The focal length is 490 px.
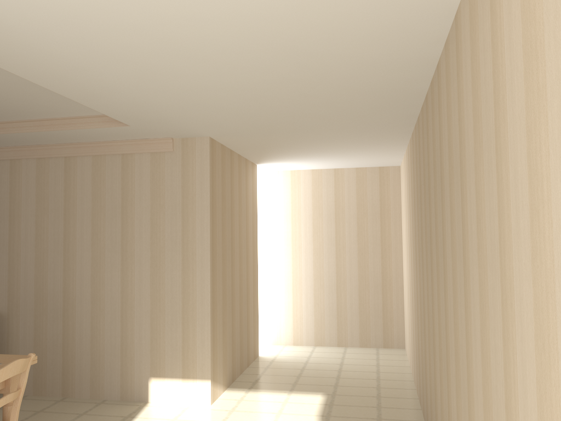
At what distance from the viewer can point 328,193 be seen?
6.89m

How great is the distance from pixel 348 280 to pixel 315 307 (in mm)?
595

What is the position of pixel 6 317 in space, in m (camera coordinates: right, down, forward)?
(-2.78, 1.08, 4.92)

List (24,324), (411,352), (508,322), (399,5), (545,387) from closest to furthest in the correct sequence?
(545,387) < (508,322) < (399,5) < (24,324) < (411,352)

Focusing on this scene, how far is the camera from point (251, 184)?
20.1 feet

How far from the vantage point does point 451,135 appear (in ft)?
7.55

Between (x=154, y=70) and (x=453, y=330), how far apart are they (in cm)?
213

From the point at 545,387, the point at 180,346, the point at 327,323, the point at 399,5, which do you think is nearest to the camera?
the point at 545,387

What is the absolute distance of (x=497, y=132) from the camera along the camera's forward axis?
1.45m

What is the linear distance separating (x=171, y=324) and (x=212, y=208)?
116 cm

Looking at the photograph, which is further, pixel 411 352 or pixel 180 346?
pixel 411 352

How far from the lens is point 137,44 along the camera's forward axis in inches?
94.6

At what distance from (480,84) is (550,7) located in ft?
2.22

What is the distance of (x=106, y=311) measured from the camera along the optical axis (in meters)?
4.71

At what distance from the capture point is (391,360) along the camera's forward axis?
19.6 feet

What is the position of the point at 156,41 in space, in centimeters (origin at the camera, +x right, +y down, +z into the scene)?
(-60, -82, 237)

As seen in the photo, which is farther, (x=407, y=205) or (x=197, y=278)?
(x=407, y=205)

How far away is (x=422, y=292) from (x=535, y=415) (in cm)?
282

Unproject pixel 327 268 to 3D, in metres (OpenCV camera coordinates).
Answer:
(0.67, 0.82, 6.84)

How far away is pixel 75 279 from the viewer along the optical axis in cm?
480

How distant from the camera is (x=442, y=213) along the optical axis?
8.72ft

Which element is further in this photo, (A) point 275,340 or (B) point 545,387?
(A) point 275,340

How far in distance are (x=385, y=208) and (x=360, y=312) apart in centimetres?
148
